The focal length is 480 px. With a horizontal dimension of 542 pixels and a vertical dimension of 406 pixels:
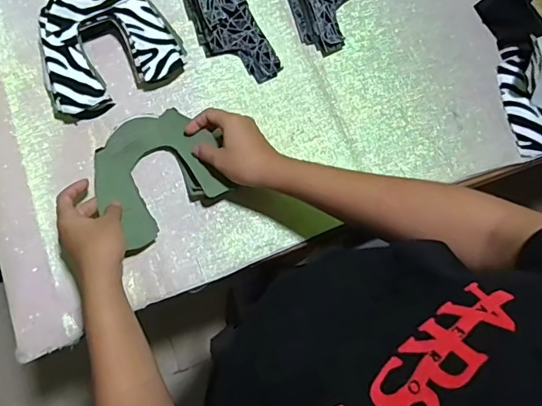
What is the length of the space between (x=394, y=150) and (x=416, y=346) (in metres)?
0.39

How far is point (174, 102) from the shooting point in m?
0.58

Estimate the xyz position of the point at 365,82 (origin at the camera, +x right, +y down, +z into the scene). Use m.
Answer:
(0.117, -0.155, 0.600)

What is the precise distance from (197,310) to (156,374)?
0.98 m

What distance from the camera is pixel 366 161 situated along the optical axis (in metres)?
0.59

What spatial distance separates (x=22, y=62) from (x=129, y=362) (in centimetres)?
40.8

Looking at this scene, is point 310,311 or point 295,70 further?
point 295,70

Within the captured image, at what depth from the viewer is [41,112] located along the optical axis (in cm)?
57.2

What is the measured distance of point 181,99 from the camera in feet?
1.91

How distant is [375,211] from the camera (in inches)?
16.56

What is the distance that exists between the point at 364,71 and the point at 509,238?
30.9 centimetres

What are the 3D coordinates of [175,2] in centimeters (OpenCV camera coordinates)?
(-12.6, -26.6, 59.3)

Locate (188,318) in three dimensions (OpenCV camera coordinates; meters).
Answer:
(-0.232, 0.310, 1.357)

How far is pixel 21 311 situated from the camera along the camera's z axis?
0.54 meters

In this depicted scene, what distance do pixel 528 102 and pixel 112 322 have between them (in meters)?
0.53

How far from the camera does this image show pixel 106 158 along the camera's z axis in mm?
565

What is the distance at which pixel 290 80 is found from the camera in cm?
59.2

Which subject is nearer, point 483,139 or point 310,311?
point 310,311

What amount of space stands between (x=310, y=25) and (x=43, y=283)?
1.455ft

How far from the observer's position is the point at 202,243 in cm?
56.9

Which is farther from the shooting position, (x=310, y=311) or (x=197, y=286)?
(x=197, y=286)
